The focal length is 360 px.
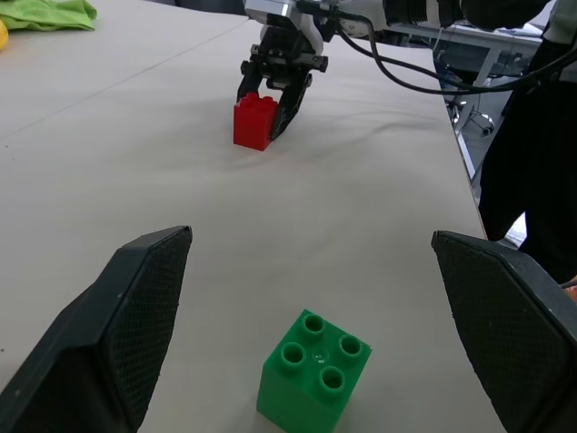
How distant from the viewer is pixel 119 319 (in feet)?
0.198

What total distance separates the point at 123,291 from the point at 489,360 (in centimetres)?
7.4

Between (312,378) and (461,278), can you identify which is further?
(312,378)

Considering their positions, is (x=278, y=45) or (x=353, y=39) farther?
(x=353, y=39)

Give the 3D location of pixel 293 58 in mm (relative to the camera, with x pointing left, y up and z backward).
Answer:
(-5, 143, -323)

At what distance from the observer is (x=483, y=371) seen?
76 millimetres

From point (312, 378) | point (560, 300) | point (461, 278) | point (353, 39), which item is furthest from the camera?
point (353, 39)

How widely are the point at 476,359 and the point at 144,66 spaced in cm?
50.1

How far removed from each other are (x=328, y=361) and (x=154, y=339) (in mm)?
80

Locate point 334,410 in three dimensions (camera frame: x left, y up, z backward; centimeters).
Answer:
(-1.6, -6.7, -12.3)

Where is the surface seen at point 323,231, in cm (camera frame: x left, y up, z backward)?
(-2.4, -1.1, -24.6)

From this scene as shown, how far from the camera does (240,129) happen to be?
322 mm

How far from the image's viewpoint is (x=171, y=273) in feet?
0.279

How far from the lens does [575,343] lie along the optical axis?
5.6cm

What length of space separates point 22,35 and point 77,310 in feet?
2.048

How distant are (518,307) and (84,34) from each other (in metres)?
0.665

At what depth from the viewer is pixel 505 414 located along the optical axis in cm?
7.0

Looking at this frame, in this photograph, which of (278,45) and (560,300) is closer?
(560,300)

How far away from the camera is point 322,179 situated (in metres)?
0.302

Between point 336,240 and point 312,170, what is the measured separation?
9.1cm

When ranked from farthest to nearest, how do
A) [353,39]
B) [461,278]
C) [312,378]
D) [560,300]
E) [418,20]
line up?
[353,39] > [418,20] > [312,378] > [461,278] > [560,300]

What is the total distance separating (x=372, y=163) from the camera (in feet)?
1.085

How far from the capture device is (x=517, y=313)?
0.066 metres
